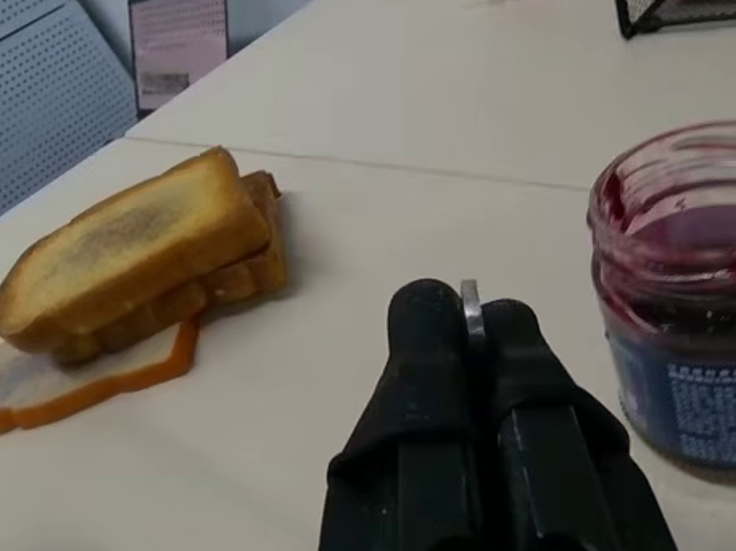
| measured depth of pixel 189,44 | 103.4 centimetres |
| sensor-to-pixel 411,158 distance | 37.6 centimetres |
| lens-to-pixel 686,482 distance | 17.0 centimetres |
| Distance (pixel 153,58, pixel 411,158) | 89.7 centimetres |
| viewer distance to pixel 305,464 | 23.0 centimetres |
